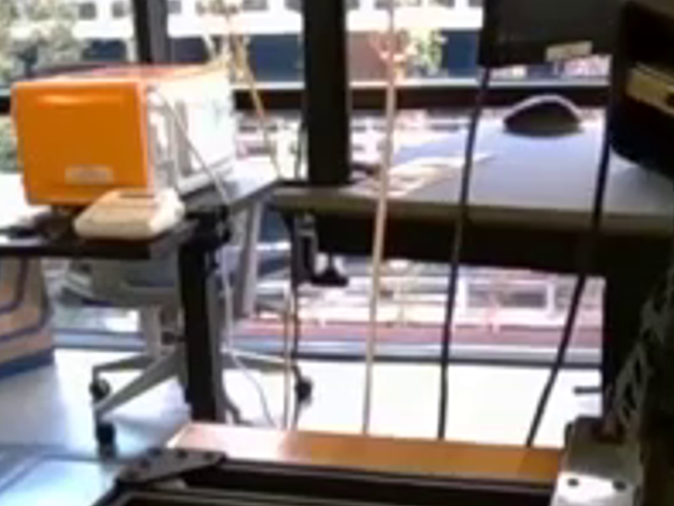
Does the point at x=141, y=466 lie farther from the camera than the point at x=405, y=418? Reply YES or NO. NO.
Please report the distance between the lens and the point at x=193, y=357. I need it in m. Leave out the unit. 2.5
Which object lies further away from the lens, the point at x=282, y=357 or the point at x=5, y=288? point at x=5, y=288
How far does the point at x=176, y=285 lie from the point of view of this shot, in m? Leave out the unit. 2.6
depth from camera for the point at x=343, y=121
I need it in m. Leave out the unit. 1.1
